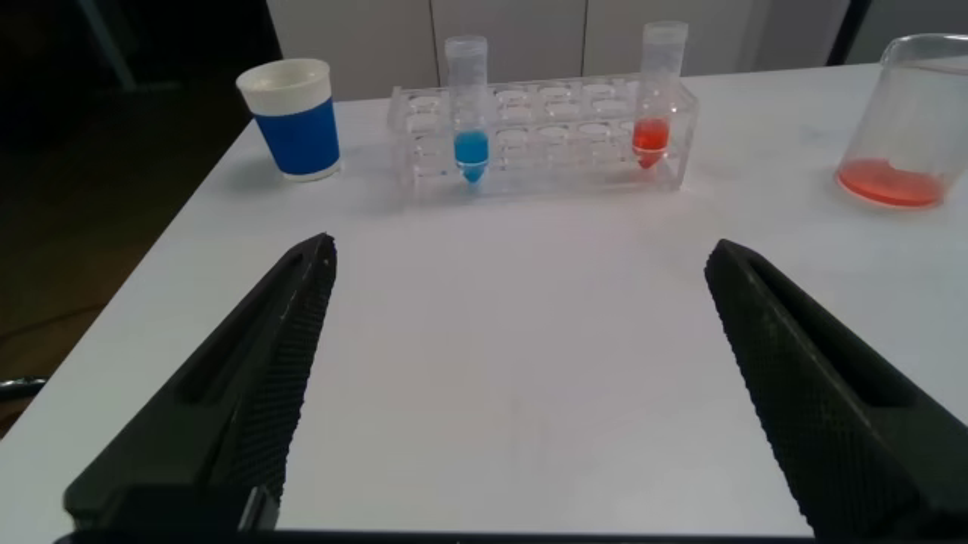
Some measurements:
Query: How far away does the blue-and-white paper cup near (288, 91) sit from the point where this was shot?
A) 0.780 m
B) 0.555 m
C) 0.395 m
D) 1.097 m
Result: C
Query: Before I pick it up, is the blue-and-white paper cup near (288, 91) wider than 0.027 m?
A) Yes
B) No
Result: A
